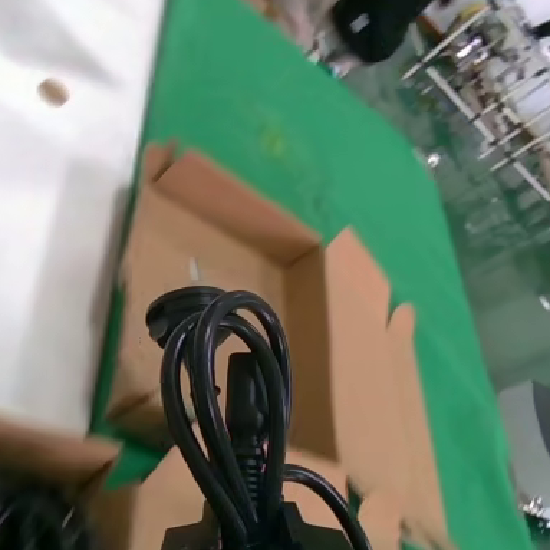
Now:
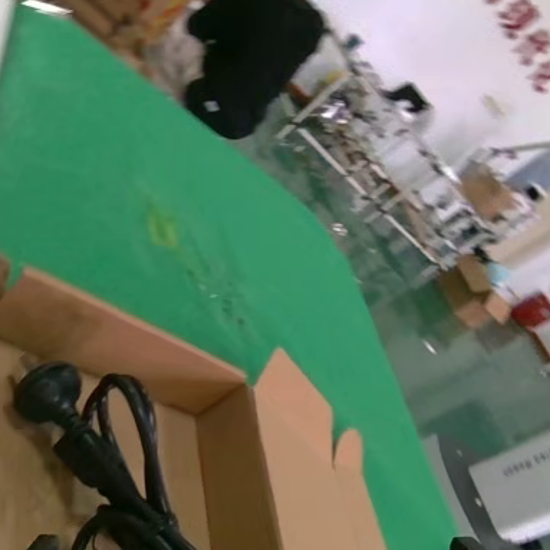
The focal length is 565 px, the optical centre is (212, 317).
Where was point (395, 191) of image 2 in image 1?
[529, 138]
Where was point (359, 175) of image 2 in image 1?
[489, 120]
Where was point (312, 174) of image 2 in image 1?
[437, 118]
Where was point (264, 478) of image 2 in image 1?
[325, 301]
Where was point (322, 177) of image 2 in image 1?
[447, 121]
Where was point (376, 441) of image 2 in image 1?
[432, 324]
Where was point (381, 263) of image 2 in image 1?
[504, 216]
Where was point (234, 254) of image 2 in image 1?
[329, 168]
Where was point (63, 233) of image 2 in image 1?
[203, 138]
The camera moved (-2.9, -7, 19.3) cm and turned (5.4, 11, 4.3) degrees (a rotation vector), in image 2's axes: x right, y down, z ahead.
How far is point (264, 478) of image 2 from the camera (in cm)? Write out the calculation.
Match in image 1: (325, 301)
Lens distortion: small
Corrected for the turn = (325, 301) rotated by (-5.4, -11, -4.3) degrees = (216, 350)
Disparity in y = 350 - 478 = -128 px
Pixels from centre = 350 - 317 = 33 px
Depth = (focal length * move down - pixels from centre * move ahead) / disparity = (565 * (-7) - 33 * 19.3) / (-128) = (-3955 - 636.9) / (-128) = -4591.9 / (-128) = 35.9 cm
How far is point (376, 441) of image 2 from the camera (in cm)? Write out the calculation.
Match in image 1: (432, 324)
Lens distortion: small
Corrected for the turn = (432, 324) rotated by (-5.4, -11, -4.3) degrees = (317, 364)
Disparity in y = 364 - 441 = -77 px
Pixels from centre = 364 - 317 = 47 px
Depth = (focal length * move down - pixels from centre * move ahead) / disparity = (565 * (-7) - 47 * 19.3) / (-77) = (-3955 - 907.1) / (-77) = -4862.1 / (-77) = 63.1 cm
